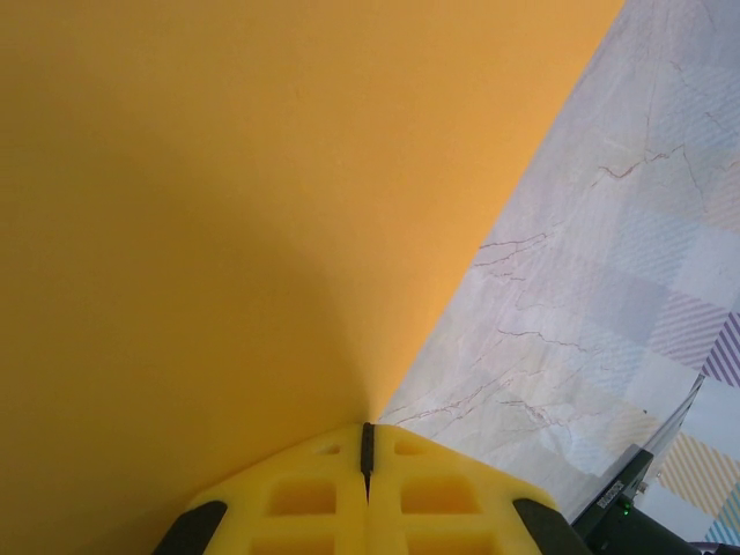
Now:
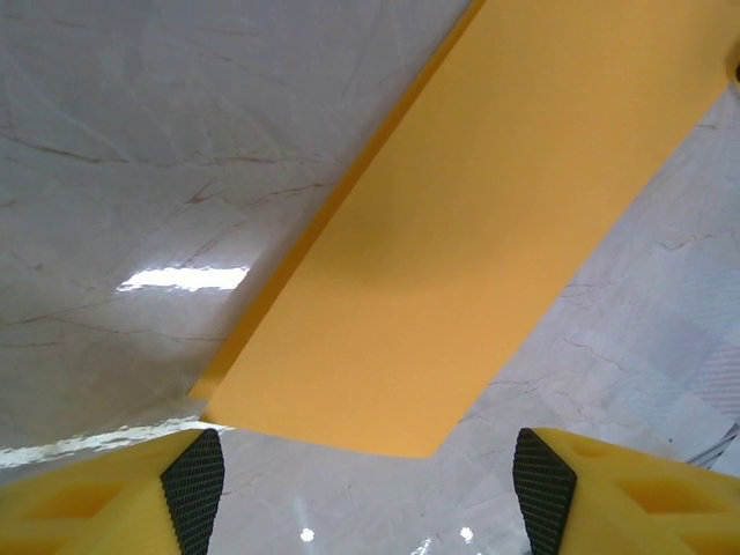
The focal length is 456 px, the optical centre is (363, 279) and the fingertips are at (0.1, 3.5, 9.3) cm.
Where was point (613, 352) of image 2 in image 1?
[568, 331]
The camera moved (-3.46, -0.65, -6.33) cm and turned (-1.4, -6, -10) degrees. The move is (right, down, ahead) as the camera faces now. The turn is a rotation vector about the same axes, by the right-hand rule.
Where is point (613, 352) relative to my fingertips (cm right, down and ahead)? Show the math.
In image 1: (568, 331)
Lens distortion: small
Corrected for the turn = (568, 331) rotated by (1.4, 6, 10) degrees = (615, 363)
Shift in y = 363 - 352 = 11 px
Pixels from centre = 363 - 279 = 84 px
Depth = (focal length * move down - pixels from centre * move ahead) / shift = (456 * (-0.65) - 84 * (-6.33)) / 11 = (-296.4 - (-531.72)) / 11 = 235.32 / 11 = 21.4 cm
Right of the camera = (x - centre x) * depth / focal length = (613 - 363) * 21.4 / 456 = 11.7 cm
Down from the camera = (y - centre y) * depth / focal length = (352 - 279) * 21.4 / 456 = 3.4 cm
Offset = (right, down, depth) - fingertips = (11.7, 3.4, 21.4) - (0.1, 3.5, 9.3) = (11.6, -0.1, 12.1) cm
If I closed now, would that point be between the fingertips? no
